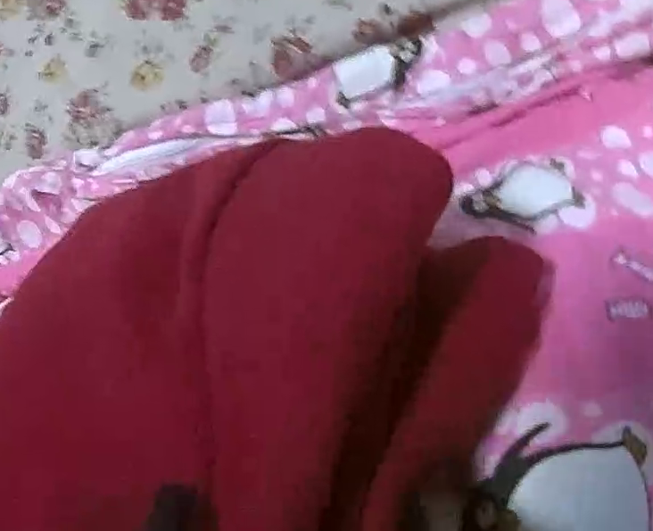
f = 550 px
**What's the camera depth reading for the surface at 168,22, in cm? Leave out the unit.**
31.1

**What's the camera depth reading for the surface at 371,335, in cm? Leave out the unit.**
12.4

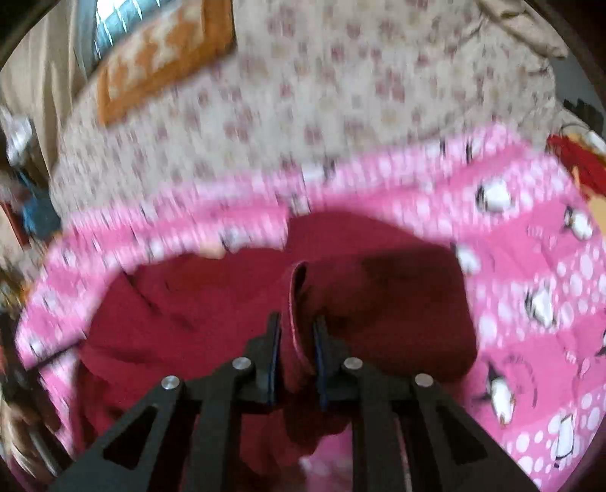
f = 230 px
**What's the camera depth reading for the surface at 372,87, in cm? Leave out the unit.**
27.4

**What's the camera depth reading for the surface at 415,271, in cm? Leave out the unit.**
16.4

